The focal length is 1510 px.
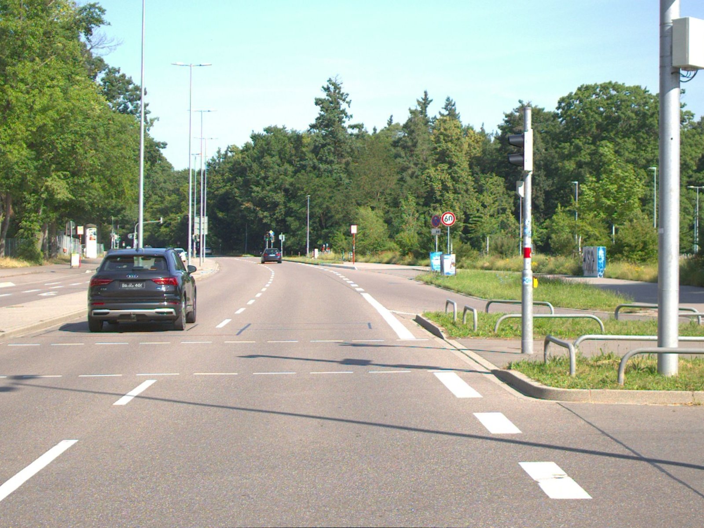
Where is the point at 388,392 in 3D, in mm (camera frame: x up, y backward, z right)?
(-1335, -15807, 382)

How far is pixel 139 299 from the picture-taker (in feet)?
88.8

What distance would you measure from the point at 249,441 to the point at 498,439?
1926 mm

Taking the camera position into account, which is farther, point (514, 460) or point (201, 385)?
point (201, 385)

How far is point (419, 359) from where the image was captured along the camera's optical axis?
811 inches

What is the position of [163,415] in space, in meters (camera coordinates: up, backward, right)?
(-1.35, -13.56, -1.69)

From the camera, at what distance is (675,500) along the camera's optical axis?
29.5ft

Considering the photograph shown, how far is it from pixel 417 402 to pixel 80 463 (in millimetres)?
4642

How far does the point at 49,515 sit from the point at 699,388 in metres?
8.00

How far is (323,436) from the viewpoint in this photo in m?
12.0

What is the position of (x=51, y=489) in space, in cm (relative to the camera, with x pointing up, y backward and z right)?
(-140, -943, -189)

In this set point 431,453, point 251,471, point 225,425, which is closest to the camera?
point 251,471

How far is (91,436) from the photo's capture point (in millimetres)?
11909

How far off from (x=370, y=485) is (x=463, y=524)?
1.29 metres

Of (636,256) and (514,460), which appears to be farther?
(636,256)

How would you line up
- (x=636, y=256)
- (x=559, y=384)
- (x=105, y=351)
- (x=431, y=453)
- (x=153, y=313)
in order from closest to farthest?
(x=431, y=453), (x=559, y=384), (x=105, y=351), (x=153, y=313), (x=636, y=256)

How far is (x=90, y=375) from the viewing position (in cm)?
1809

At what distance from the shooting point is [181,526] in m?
8.17

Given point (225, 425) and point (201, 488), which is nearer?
point (201, 488)

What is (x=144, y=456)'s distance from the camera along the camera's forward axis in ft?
35.4

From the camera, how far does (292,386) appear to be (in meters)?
16.5

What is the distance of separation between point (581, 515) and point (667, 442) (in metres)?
3.36

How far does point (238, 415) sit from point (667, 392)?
4173mm
